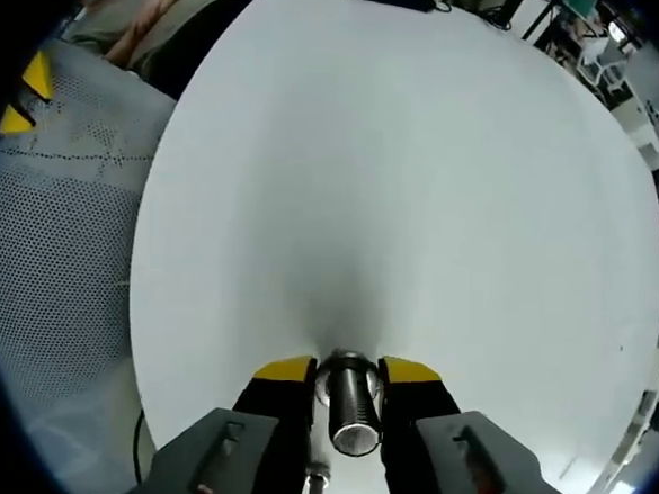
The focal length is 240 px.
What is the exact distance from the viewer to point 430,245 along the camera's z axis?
139 millimetres

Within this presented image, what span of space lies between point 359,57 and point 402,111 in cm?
7.2

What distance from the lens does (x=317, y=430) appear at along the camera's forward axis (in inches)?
4.93

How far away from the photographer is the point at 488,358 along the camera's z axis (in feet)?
0.422

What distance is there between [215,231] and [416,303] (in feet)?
0.441

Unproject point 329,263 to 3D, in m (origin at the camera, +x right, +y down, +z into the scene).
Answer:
(0.000, 0.010, 0.139)

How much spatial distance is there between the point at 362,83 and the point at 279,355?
204 mm

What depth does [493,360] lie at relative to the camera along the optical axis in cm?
12.8

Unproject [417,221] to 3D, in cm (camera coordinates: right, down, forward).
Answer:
(5.5, -1.6, 14.1)

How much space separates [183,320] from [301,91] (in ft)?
0.615

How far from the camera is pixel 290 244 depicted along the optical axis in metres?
0.141

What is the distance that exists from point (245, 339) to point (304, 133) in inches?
5.53

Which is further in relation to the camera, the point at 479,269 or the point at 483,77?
the point at 483,77

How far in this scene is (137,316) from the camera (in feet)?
0.448

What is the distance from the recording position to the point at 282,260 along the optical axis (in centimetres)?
14.0

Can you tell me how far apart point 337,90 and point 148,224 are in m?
0.178

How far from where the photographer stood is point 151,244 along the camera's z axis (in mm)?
143

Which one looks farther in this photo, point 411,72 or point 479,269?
point 411,72

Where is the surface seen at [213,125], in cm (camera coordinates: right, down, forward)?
(-9.1, -9.6, 15.3)

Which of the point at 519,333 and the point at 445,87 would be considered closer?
the point at 519,333

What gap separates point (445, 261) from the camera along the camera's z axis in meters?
0.138
